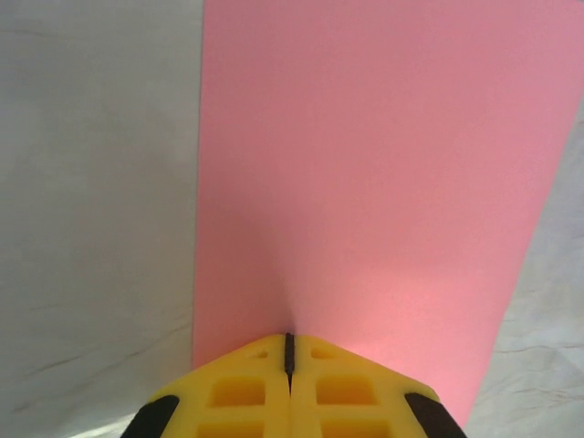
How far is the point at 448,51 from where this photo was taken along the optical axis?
0.08 m

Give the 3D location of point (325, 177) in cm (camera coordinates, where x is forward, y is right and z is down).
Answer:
(8.0, 0.9, -1.0)

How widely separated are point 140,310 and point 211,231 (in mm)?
22

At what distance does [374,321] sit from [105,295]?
71 mm

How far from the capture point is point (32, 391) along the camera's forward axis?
0.07 metres

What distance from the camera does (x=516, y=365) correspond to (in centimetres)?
14.7

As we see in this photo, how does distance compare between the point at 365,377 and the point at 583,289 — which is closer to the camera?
the point at 365,377

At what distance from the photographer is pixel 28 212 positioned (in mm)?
60

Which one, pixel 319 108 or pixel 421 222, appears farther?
pixel 421 222

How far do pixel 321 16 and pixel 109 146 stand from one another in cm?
4.6

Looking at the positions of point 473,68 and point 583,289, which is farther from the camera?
point 583,289

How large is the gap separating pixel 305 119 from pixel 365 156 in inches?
0.70

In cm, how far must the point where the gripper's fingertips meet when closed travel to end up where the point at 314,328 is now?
0.9

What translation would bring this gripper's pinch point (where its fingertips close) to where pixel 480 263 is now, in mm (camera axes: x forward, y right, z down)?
(20, 61, -22)

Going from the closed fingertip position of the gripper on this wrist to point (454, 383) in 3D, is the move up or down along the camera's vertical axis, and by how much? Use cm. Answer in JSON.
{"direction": "down", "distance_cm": 2.6}

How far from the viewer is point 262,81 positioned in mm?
68

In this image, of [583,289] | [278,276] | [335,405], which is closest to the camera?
[335,405]

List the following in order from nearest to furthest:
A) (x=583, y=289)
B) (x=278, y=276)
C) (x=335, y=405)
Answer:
(x=335, y=405) → (x=278, y=276) → (x=583, y=289)

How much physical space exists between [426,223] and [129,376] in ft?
0.27

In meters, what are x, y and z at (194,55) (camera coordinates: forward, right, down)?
(0.062, -0.016, -0.029)

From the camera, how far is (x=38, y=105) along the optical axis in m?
0.06

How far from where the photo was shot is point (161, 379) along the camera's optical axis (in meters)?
0.08

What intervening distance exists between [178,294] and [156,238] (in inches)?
0.54

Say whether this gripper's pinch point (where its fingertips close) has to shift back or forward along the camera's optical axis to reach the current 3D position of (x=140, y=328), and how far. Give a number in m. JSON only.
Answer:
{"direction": "back", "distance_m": 0.017}

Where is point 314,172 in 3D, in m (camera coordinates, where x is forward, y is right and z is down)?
(0.079, 0.006, -0.010)

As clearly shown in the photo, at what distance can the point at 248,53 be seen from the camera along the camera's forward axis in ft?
0.21

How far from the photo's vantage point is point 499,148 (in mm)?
99
